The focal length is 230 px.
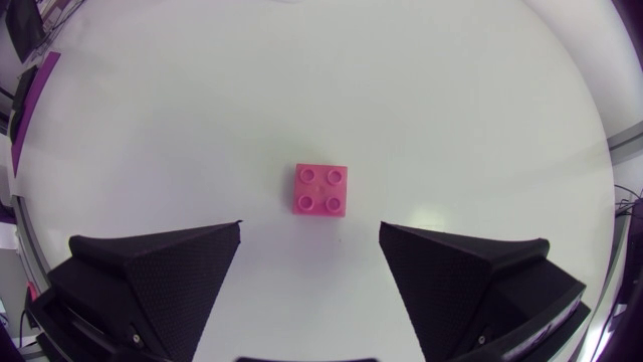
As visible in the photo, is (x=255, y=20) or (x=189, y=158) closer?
(x=189, y=158)

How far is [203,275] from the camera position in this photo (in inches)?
2.74

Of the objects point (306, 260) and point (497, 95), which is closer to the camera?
point (306, 260)

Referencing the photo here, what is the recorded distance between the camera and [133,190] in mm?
159

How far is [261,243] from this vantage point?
5.94 inches

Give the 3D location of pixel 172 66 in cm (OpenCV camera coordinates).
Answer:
(-14.3, -10.5, 18.5)

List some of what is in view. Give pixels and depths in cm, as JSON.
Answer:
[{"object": "pink brick", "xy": [322, 189], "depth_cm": 13.7}]

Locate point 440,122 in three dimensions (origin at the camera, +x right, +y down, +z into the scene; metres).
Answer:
(0.107, -0.039, 0.167)

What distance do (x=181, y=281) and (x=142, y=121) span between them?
189 millimetres

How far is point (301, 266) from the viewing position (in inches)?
5.80

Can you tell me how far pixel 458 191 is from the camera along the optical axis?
0.508 ft

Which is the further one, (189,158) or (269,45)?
(269,45)

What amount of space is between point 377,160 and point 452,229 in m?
0.08

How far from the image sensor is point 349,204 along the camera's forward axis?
15.5 cm

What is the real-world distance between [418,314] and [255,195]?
126 mm

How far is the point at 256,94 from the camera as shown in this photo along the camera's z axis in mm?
174

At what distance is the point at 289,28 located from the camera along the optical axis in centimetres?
18.8

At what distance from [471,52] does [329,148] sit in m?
0.20
